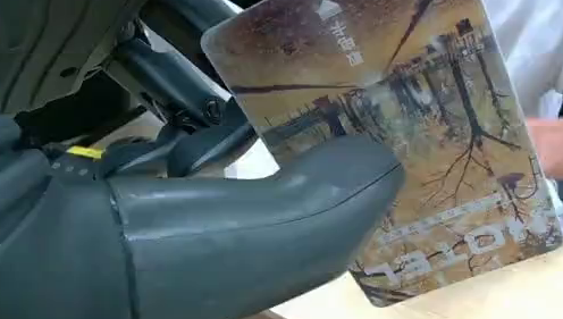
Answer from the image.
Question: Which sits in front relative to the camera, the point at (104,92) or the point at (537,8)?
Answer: the point at (537,8)

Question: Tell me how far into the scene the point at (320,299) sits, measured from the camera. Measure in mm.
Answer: 399 millimetres

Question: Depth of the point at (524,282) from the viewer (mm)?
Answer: 396 millimetres

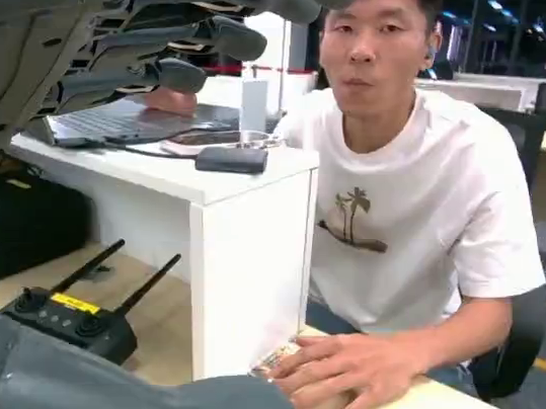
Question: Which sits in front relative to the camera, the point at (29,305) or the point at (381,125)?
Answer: the point at (29,305)

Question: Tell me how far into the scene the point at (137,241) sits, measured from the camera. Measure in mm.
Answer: 735 millimetres

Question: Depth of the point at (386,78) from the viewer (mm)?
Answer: 607 millimetres

